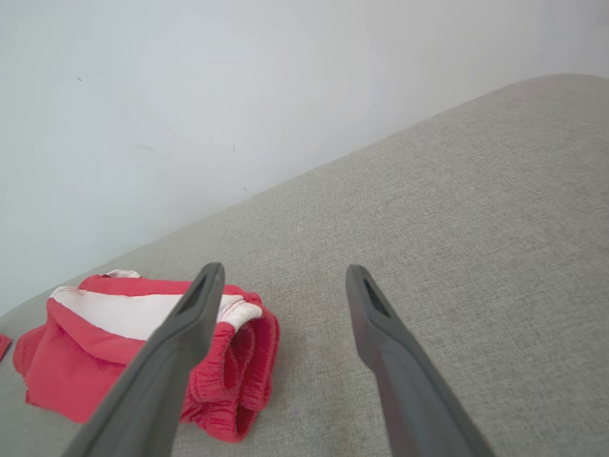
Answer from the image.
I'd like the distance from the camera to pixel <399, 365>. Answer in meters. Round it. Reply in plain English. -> Seen from the camera, pixel <399, 365> lies at a depth of 0.07 m.
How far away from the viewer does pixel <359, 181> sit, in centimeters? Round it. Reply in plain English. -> Pixel <359, 181> is at a depth of 32 cm.
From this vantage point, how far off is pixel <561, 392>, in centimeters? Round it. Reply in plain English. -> Pixel <561, 392> sits 14 cm from the camera.
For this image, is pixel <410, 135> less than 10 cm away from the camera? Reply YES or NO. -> NO.
